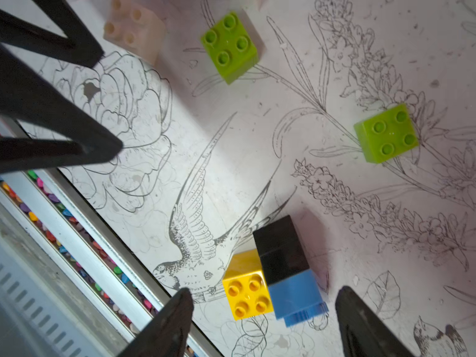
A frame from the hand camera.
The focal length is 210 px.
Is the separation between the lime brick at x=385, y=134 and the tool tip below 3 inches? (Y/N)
N
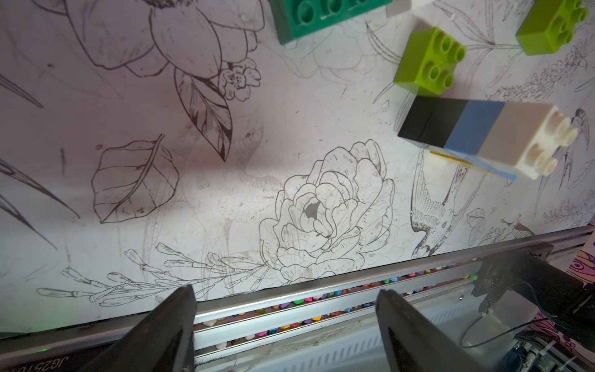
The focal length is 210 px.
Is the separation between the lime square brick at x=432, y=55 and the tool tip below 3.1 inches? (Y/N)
N
